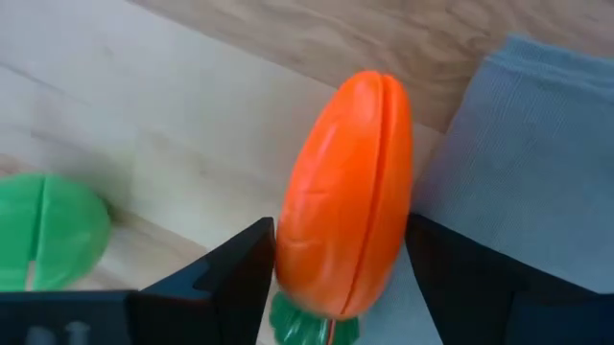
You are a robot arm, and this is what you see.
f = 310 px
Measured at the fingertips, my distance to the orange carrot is 3.3 cm.
